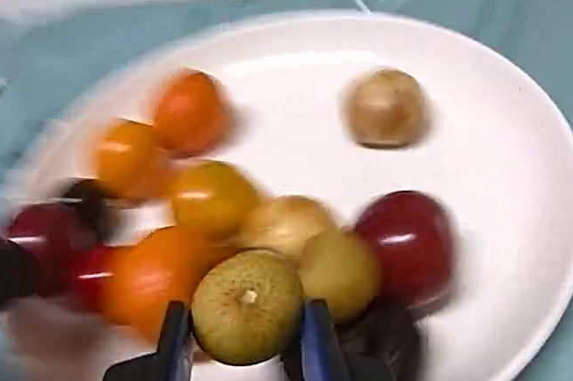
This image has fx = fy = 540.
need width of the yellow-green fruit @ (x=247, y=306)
Around 2.4 cm.
